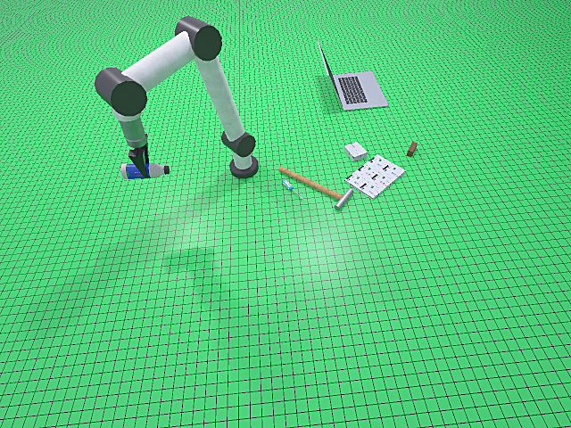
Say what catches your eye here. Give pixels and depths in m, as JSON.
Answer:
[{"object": "bottle", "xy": [150, 171], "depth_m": 1.101}, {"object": "box", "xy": [355, 152], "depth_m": 1.459}, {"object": "hammer", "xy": [320, 188], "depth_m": 1.344}, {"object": "book", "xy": [375, 176], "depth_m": 1.380}]

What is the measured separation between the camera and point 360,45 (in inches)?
84.25

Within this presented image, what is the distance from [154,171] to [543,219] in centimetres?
141.9

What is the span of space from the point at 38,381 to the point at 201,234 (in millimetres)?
655

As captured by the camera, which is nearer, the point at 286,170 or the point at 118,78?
the point at 118,78

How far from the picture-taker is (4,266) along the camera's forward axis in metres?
1.228

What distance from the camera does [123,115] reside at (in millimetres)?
891

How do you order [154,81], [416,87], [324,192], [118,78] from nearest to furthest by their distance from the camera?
[118,78], [154,81], [324,192], [416,87]

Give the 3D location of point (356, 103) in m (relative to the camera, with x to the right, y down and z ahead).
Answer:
(0.374, -0.581, 1.715)

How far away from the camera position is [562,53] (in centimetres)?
192.0

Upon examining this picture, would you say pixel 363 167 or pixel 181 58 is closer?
pixel 181 58

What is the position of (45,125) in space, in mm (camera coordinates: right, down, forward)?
(-1317, -488, 1788)

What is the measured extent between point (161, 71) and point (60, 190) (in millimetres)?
908

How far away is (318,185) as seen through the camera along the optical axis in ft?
4.440

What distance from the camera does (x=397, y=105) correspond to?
1703mm

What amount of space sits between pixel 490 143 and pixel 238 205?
46.18 inches

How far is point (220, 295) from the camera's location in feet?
3.609

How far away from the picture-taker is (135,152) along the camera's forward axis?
1.002 metres
